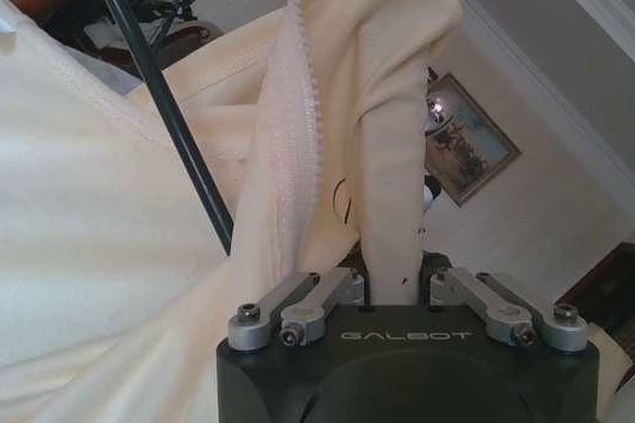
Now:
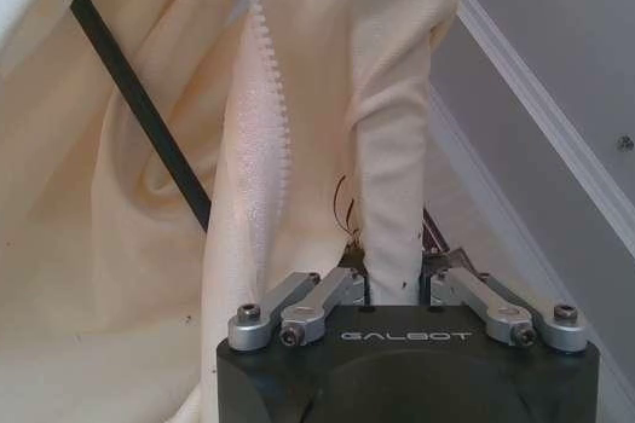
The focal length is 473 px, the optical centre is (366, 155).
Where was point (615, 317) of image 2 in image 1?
[603, 104]
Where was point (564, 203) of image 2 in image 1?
[542, 3]
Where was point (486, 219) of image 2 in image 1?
[469, 38]
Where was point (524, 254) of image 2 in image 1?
[511, 64]
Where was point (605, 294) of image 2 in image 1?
[592, 84]
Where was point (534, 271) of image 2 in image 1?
[523, 79]
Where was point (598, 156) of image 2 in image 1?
out of view
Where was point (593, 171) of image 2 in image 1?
out of view
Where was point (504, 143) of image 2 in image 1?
out of view
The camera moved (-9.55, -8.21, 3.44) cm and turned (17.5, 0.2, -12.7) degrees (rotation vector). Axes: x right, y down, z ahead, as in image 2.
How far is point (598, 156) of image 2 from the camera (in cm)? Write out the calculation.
In image 1: out of view, so can't triangulate
Depth ≈ 268.0 cm
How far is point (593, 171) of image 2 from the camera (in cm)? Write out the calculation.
In image 1: out of view, so can't triangulate
Depth ≈ 269.8 cm
